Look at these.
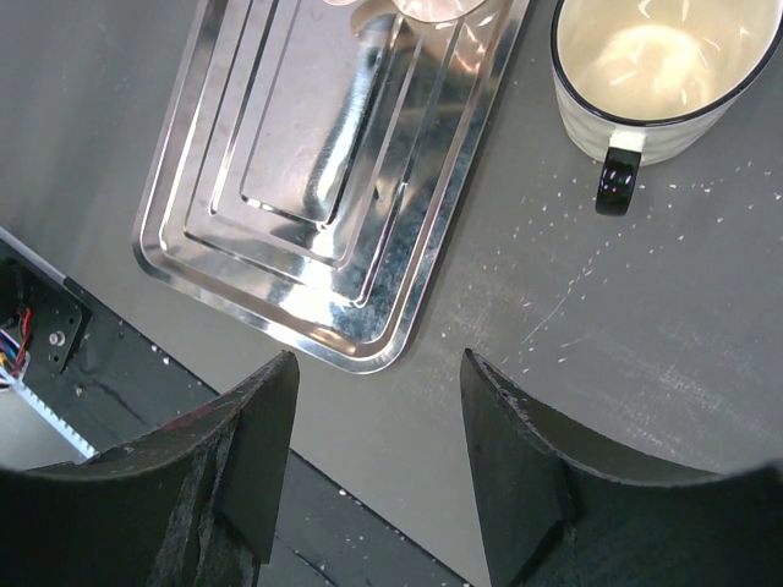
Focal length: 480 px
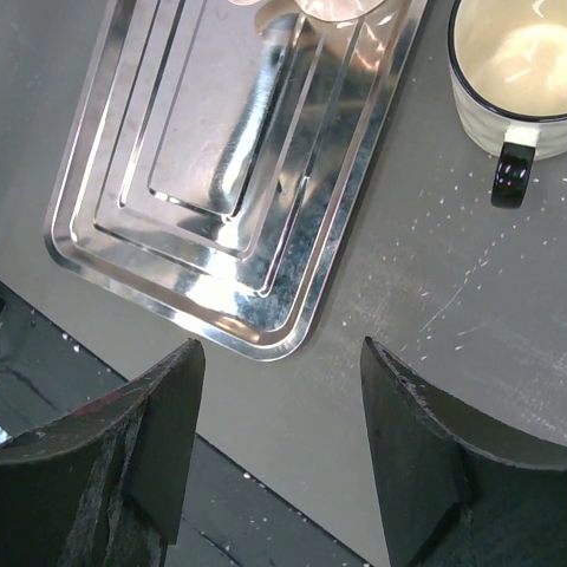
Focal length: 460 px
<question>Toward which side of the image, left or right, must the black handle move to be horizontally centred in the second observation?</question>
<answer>left</answer>
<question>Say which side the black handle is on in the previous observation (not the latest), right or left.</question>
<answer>right</answer>
